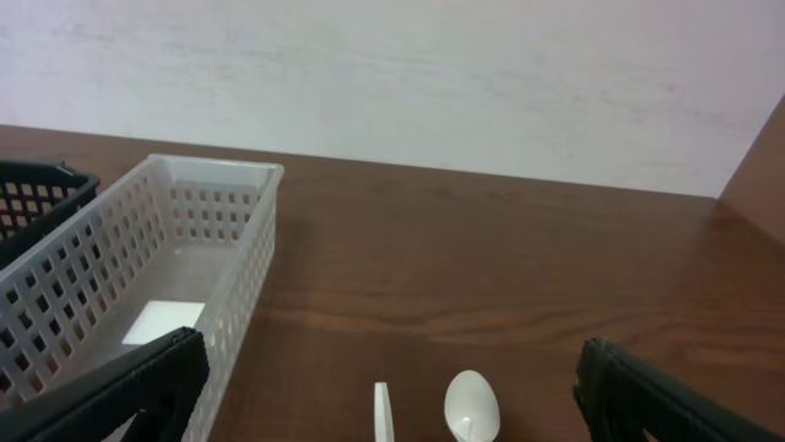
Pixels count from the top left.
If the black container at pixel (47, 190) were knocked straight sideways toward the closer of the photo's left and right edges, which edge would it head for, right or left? left
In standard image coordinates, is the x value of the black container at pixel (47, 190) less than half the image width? yes
